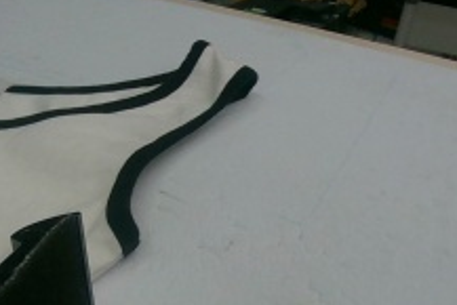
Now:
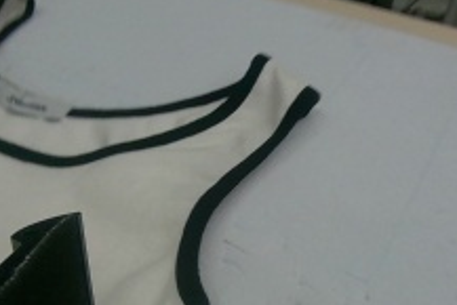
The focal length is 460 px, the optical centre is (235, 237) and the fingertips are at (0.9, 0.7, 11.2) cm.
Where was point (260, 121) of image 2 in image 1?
[200, 96]
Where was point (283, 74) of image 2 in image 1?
[221, 56]
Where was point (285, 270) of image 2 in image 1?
[219, 215]
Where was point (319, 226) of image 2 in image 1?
[254, 180]
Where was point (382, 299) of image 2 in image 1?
[315, 238]
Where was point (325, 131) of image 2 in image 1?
[262, 107]
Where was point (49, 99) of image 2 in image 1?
out of view
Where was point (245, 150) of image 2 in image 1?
[183, 118]
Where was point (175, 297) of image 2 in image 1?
[105, 228]
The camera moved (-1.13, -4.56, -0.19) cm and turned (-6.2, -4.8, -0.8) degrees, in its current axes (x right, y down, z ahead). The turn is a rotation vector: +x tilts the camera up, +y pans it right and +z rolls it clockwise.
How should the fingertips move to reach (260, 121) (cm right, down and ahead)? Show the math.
In image 1: (200, 96)
Lens distortion: small
Corrected for the turn = (200, 96) rotated by (6.2, 4.8, 0.8) degrees = (240, 40)
Parallax in y = 40 - 121 = -81 px
Pixels from centre = 40 - 237 = -197 px
Depth = (focal length * move down - pixels from centre * move ahead) / parallax = (460 * (-4.56) - (-197) * (-0.19)) / (-81) = (-2097.6 - 37.43) / (-81) = -2135.03 / (-81) = 26.4 cm
Right of the camera = (x - centre x) * depth / focal length = (260 - 235) * 26.4 / 460 = 1.4 cm
Down from the camera = (y - centre y) * depth / focal length = (121 - 237) * 26.4 / 460 = -6.7 cm
Offset = (right, down, depth) - fingertips = (1.4, -6.7, 26.4) - (0.9, 0.7, 11.2) = (0.5, -7.4, 15.2) cm
If I closed now, would that point be between the fingertips? no
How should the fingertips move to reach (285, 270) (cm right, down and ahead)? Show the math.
In image 1: (219, 215)
Lens distortion: small
Corrected for the turn = (219, 215) rotated by (6.2, 4.8, 0.8) degrees = (258, 165)
Parallax in y = 165 - 270 = -105 px
Pixels from centre = 165 - 237 = -72 px
Depth = (focal length * move down - pixels from centre * move ahead) / parallax = (460 * (-4.56) - (-72) * (-0.19)) / (-105) = (-2097.6 - 13.68) / (-105) = -2111.28 / (-105) = 20.1 cm
Right of the camera = (x - centre x) * depth / focal length = (285 - 235) * 20.1 / 460 = 2.2 cm
Down from the camera = (y - centre y) * depth / focal length = (270 - 237) * 20.1 / 460 = 1.4 cm
Offset = (right, down, depth) - fingertips = (2.2, 1.4, 20.1) - (0.9, 0.7, 11.2) = (1.3, 0.7, 8.9) cm
If I closed now, would that point be between the fingertips? no
